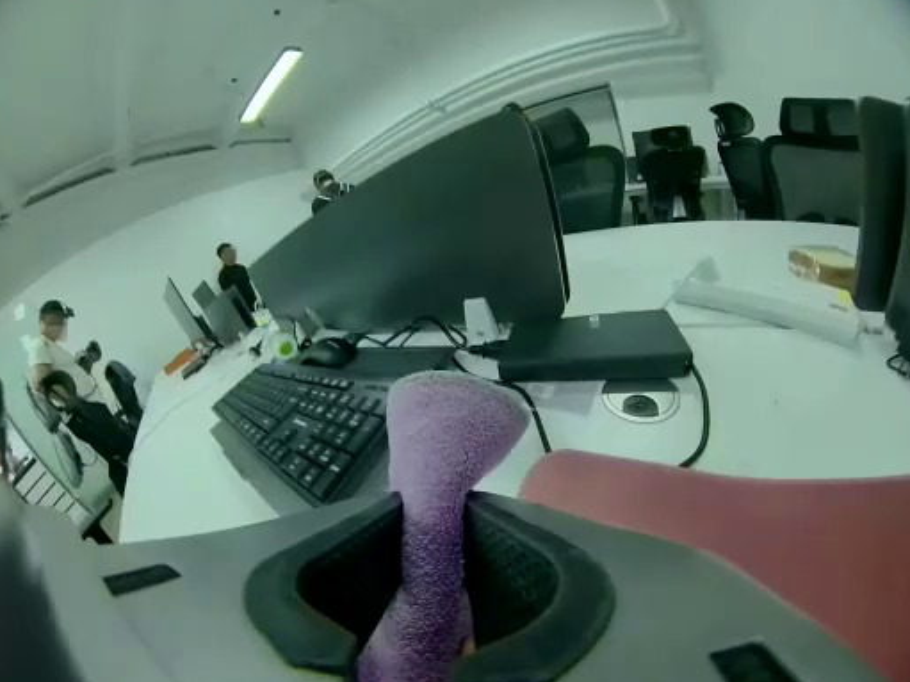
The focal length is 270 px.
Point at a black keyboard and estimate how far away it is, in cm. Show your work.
Pixel: (316, 424)
Opposite edges: (267, 463), (351, 379)
Apparent size = √((351 − 267)² + (463 − 379)²) = 119 px
Actual size ≈ 11.8 cm
Distance = focal length × actual size / apparent size = 270 × 11.8 / 119 = 26.8 cm
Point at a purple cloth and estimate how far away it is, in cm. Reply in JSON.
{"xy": [453, 424], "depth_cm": 10.1}
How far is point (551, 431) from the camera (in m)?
0.205
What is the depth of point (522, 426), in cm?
10.8
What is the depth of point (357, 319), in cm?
51.8
